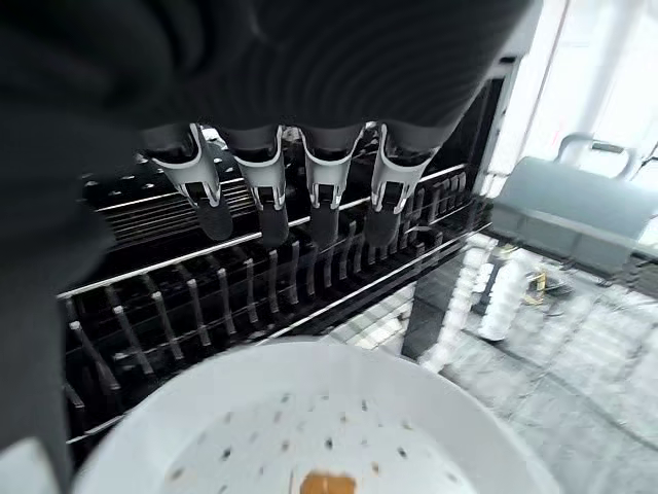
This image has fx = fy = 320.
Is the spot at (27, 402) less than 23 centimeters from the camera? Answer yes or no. yes
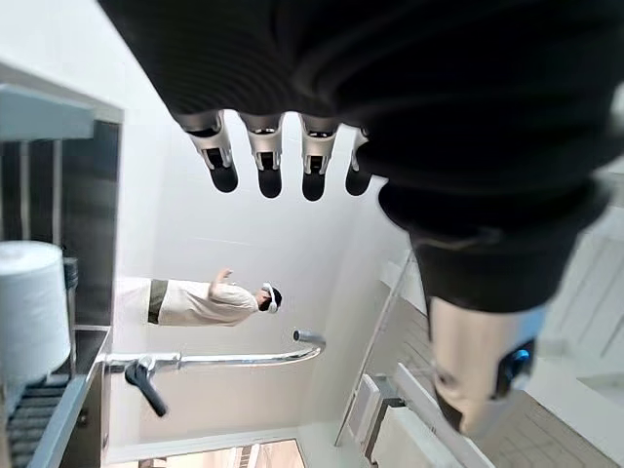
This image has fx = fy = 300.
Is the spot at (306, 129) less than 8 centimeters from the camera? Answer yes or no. no
